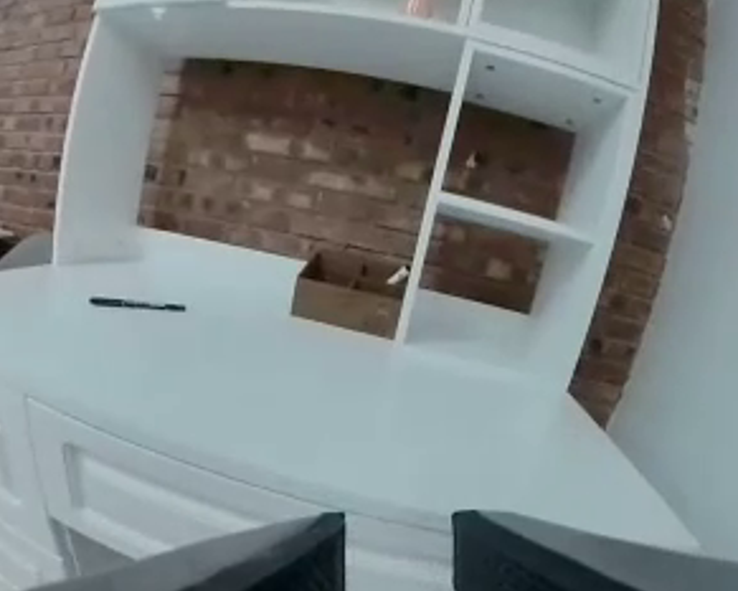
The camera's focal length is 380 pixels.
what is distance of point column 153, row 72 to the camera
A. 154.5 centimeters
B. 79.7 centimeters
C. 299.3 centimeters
B. 79.7 centimeters

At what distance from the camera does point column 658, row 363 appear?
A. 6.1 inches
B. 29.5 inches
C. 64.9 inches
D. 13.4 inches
B. 29.5 inches

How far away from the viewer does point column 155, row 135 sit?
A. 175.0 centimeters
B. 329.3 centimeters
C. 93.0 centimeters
C. 93.0 centimeters

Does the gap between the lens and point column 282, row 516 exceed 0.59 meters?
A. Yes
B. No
B. No

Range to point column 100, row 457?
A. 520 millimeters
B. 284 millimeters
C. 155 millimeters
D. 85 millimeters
B. 284 millimeters

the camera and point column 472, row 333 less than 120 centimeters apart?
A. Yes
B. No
A. Yes

